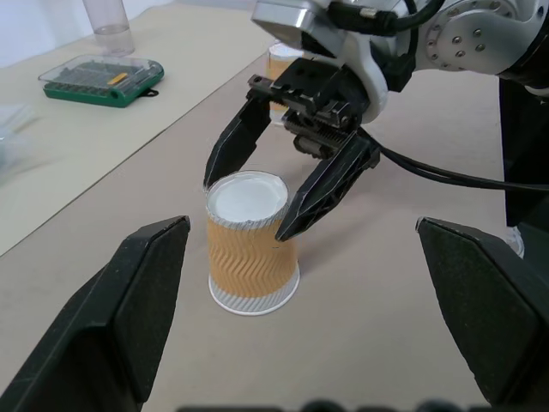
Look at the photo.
measured depth of the spot at [314, 48]: 18.8 centimetres
measured depth of the cup at [250, 244]: 19.3 centimetres
measured depth of the spot at [275, 318]: 23.1 centimetres
measured depth of the spot at [353, 330]: 22.3 centimetres
measured depth of the spot at [346, 33]: 18.8 centimetres
measured depth of the spot at [112, 216]: 30.9 centimetres
